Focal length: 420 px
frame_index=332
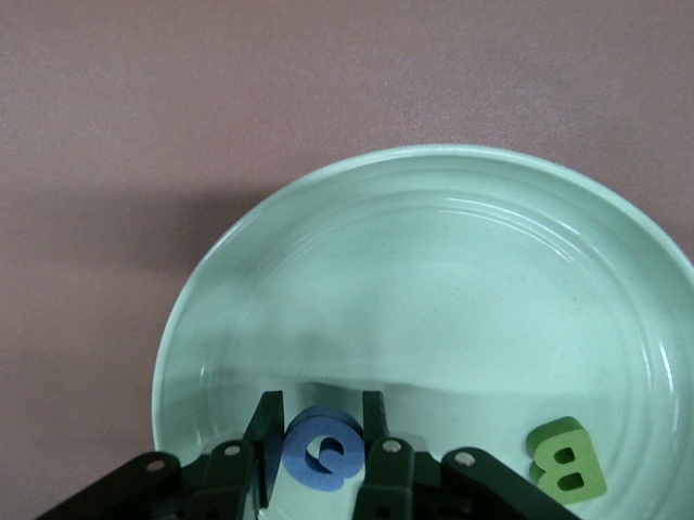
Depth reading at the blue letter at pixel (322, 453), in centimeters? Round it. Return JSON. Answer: {"answer_cm": 15}
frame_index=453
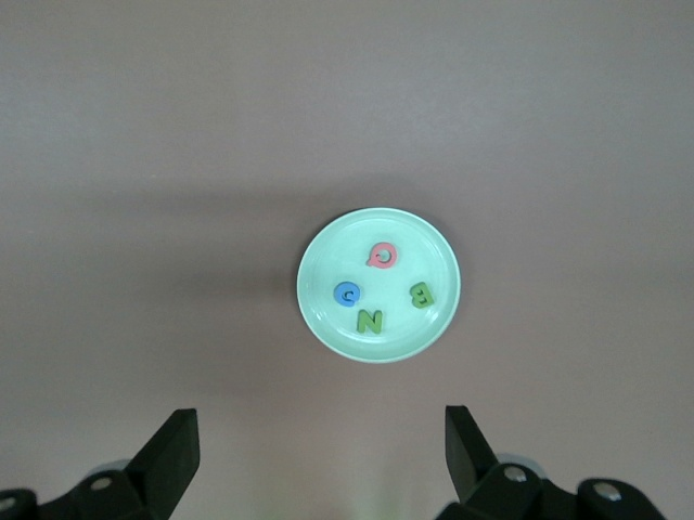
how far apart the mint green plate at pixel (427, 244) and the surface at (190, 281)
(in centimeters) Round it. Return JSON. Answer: {"answer_cm": 30}
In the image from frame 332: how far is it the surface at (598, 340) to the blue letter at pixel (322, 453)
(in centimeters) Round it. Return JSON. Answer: {"answer_cm": 11}
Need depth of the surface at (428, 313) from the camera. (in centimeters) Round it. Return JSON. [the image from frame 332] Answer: {"answer_cm": 16}
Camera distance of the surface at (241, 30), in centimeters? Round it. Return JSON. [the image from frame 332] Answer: {"answer_cm": 15}
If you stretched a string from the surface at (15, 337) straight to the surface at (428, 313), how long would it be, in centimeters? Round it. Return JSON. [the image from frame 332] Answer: {"answer_cm": 17}
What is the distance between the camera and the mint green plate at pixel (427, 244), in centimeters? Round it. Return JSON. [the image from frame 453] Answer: {"answer_cm": 51}
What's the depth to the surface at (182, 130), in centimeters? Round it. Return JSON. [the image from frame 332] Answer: {"answer_cm": 15}
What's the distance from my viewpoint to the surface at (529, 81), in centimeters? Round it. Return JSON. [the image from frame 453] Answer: {"answer_cm": 47}
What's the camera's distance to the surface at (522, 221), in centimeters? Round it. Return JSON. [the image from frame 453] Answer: {"answer_cm": 51}
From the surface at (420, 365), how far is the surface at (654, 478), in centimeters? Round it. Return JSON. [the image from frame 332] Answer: {"answer_cm": 9}
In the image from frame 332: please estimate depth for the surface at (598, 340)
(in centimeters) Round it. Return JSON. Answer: {"answer_cm": 15}
